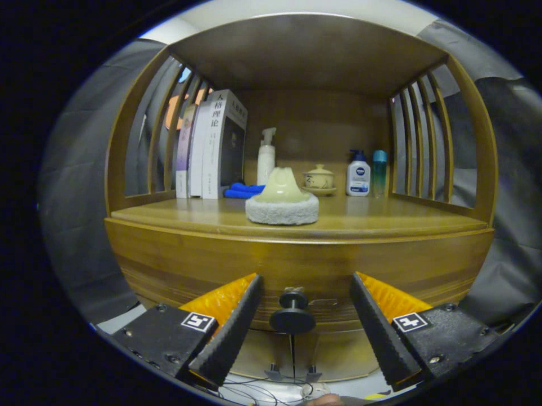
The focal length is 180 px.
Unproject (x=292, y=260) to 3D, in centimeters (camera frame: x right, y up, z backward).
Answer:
(1.5, -5.2, -13.5)

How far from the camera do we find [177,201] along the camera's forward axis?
12.15 inches

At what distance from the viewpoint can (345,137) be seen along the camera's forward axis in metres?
0.422

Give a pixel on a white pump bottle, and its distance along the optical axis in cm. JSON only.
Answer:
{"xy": [266, 155], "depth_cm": 42.7}

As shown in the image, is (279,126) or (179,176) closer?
(179,176)

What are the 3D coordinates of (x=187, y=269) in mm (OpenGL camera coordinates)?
(-88, -74, -156)

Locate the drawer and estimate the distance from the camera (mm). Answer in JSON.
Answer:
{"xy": [304, 265], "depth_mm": 134}

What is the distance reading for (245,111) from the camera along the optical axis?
1.443ft

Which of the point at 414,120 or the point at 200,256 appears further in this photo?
the point at 414,120

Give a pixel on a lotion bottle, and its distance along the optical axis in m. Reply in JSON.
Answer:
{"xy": [358, 173], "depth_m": 0.393}

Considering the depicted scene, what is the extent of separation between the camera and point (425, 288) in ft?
0.386

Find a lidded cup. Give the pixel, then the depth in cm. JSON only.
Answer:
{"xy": [319, 177], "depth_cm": 37.8}

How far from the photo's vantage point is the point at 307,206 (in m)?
0.151

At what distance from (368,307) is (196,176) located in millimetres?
363

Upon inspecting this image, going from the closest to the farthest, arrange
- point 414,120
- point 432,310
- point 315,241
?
point 432,310, point 315,241, point 414,120

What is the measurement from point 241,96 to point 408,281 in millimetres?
605

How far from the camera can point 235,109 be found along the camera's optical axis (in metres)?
0.367

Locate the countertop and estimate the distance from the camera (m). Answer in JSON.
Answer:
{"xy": [394, 220], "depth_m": 0.152}

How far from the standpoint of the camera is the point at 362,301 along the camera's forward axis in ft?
0.310

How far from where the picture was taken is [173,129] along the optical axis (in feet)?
1.033

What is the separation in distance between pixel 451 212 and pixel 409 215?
10.1 centimetres

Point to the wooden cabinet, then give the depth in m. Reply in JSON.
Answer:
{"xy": [169, 265], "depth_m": 0.160}

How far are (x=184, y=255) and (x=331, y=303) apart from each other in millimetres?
145
